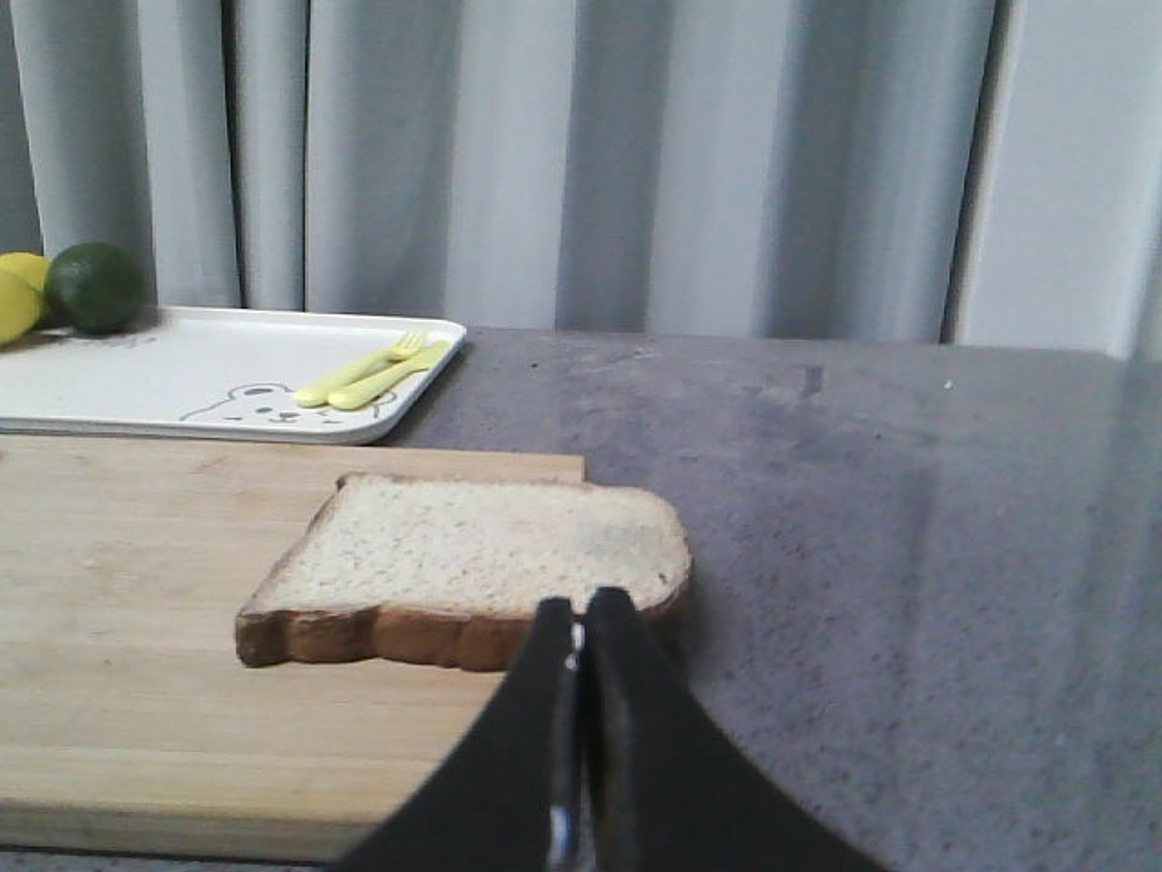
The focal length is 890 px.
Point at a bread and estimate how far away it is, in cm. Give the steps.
Pixel: (413, 571)
Edge pixels: (274, 569), (687, 576)
Apparent size = sqrt((687 - 274)^2 + (576 - 569)^2) = 413 px
Real size ≈ 13.4 cm
Distance from the camera = focal length * real size / apparent size = 890 * 13.4 / 413 = 28.9 cm
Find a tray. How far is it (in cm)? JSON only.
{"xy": [204, 373], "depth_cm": 60.1}
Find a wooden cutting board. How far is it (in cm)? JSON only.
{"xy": [142, 743], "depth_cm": 23.7}
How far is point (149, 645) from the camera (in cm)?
27.9
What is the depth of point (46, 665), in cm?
26.9
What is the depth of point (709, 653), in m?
0.308
